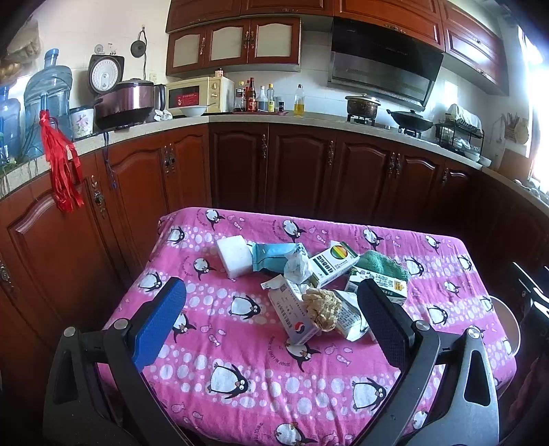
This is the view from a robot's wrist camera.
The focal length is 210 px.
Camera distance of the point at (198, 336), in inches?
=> 10.9 in from the camera.
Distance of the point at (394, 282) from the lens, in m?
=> 0.341 m or so.
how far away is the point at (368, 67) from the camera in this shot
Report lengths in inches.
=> That's 46.6 in.
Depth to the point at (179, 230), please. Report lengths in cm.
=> Depth: 48.0 cm.
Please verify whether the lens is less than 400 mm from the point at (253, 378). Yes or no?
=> yes
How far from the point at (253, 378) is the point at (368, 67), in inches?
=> They're about 74.4 in apart.
